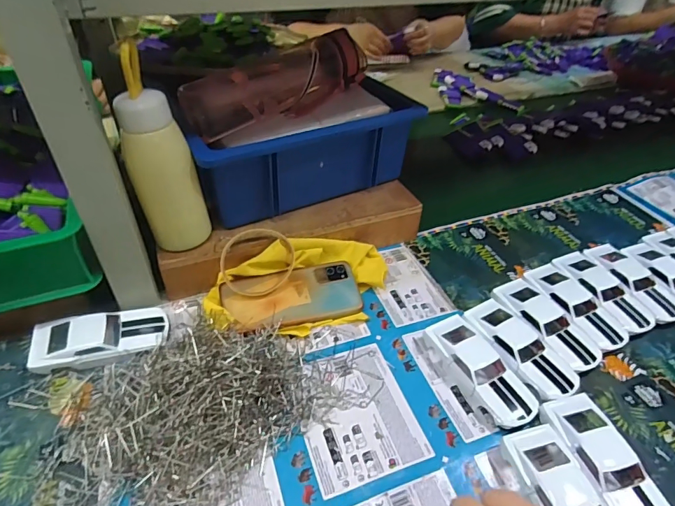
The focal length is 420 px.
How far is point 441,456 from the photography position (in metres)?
0.386

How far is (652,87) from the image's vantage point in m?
1.081

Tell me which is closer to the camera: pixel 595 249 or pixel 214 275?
pixel 214 275

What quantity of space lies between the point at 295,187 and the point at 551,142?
0.625 meters

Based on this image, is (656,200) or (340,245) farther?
(656,200)

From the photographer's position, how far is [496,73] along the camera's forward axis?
47.11 inches

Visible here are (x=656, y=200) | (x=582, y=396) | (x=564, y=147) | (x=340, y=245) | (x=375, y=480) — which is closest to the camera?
(x=375, y=480)

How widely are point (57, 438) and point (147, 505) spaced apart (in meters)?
0.117

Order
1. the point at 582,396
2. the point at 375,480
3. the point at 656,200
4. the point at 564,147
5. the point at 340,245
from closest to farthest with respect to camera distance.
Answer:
the point at 375,480 → the point at 582,396 → the point at 340,245 → the point at 656,200 → the point at 564,147

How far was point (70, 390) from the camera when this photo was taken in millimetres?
423

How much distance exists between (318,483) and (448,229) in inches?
16.14

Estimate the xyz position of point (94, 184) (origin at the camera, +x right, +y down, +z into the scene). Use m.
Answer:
(-0.220, -0.062, 0.381)

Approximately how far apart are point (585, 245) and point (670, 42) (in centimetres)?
99.1

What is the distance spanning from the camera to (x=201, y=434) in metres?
0.369

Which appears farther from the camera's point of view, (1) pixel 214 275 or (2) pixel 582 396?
(1) pixel 214 275

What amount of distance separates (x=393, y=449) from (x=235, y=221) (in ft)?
1.046

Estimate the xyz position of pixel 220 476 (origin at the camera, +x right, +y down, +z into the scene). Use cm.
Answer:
(-10.1, 19.4, 36.2)

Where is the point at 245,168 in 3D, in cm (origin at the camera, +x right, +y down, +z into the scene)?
(-10.5, -9.7, 48.0)

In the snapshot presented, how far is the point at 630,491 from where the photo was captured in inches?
13.66

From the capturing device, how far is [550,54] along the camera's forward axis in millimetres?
1314

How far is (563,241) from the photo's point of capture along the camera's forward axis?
0.643 m

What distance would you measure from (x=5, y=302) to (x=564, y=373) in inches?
22.57

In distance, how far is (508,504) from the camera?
0.815ft
